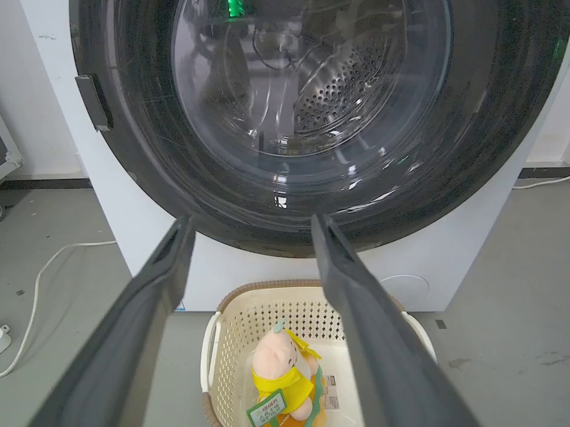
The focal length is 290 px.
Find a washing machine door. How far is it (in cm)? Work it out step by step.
Position in the image: (483, 149)
Edge pixels: (97, 129), (529, 129)
Apparent size = 529 − 97 = 432 px
True size ≈ 47.5 cm
Distance from the camera = focal length × true size / apparent size = 290 × 47.5 / 432 = 31.9 cm
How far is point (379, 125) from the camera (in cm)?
38.8
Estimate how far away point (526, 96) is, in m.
0.28
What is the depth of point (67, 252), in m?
0.83
